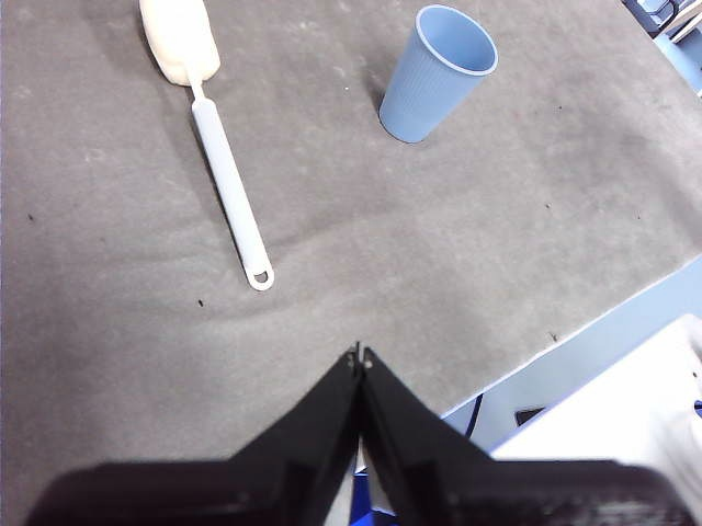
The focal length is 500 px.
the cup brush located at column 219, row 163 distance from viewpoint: 39.1cm
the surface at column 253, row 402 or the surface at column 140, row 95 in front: the surface at column 253, row 402
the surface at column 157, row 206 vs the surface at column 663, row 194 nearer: the surface at column 157, row 206
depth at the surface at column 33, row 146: 35.7cm
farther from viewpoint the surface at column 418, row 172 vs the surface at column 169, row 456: the surface at column 418, row 172
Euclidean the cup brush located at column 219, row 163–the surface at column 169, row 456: 21.4cm
